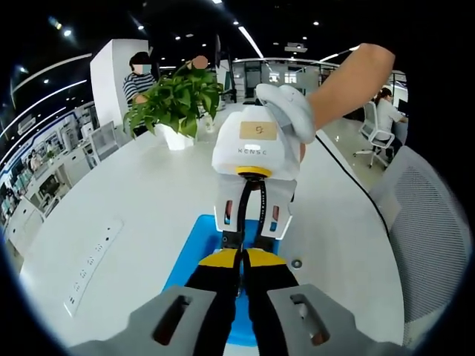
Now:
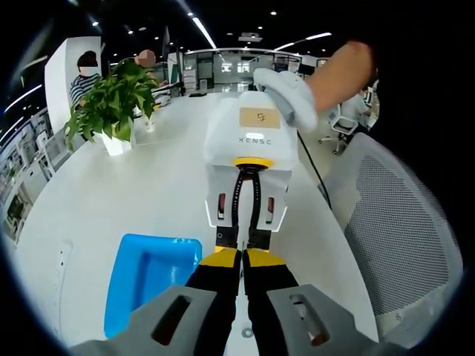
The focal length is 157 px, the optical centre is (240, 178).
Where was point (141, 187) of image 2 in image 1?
[208, 180]
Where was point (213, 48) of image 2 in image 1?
[260, 57]
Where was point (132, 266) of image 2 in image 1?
[200, 248]
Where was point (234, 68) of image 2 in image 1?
[282, 78]
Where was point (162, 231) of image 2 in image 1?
hidden
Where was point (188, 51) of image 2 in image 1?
[235, 59]
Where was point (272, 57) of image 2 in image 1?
[318, 68]
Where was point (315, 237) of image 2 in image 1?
[364, 237]
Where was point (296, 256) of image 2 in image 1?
[349, 251]
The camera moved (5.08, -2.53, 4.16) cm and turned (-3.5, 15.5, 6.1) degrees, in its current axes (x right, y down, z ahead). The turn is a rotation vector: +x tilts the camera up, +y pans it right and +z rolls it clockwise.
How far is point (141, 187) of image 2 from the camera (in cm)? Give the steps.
Match in image 1: (208, 180)
Lens distortion: too large to triangulate
Depth ≈ 32.6 cm
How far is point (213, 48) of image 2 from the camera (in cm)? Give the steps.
Match in image 1: (260, 57)
Lens distortion: too large to triangulate
Depth ≈ 398.8 cm
